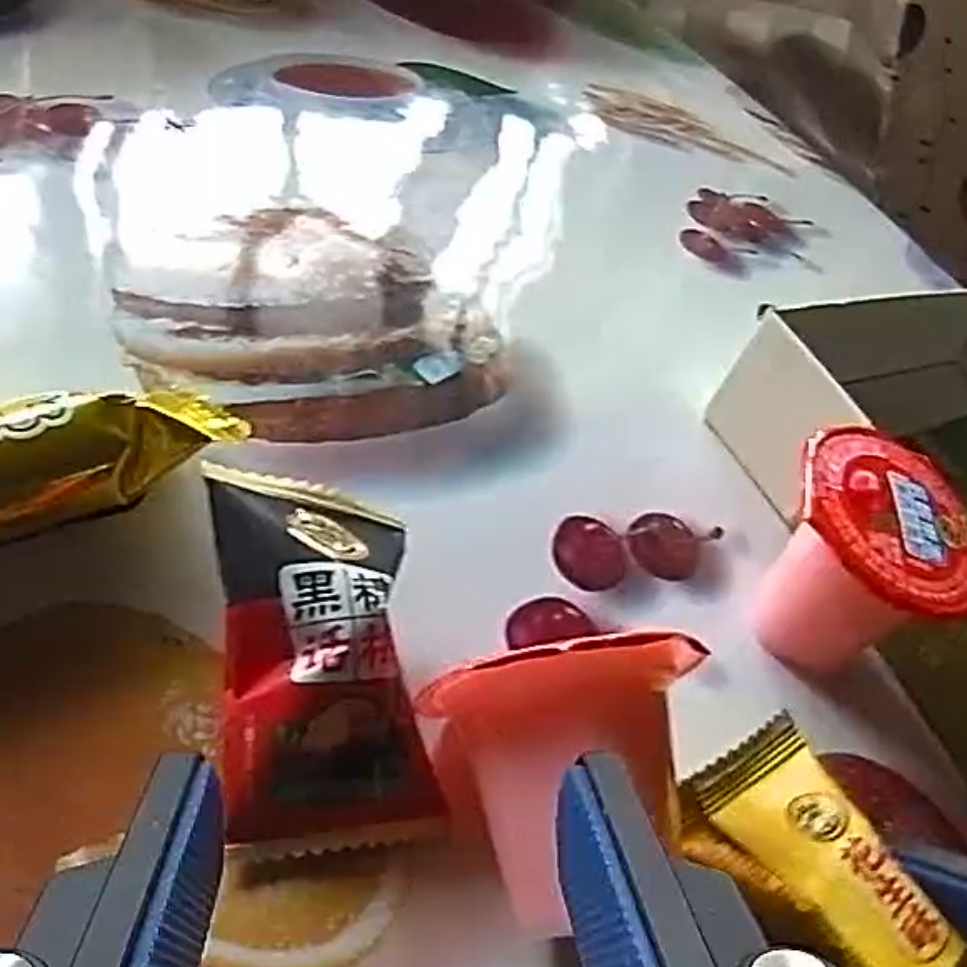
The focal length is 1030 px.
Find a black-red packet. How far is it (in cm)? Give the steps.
Pixel: (319, 722)
Opposite edges: (302, 483), (337, 847)
Size in the image = sqrt((337 - 302)**2 + (847 - 483)**2) = 366 px
Actual size ~ 5.9 cm
Distance from the camera = focal length * actual size / size in the image = 1030 * 5.9 / 366 = 16.6 cm
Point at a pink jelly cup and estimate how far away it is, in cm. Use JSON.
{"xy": [884, 549], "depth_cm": 18.0}
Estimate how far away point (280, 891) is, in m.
0.149
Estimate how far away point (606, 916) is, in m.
0.094
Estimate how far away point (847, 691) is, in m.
0.209
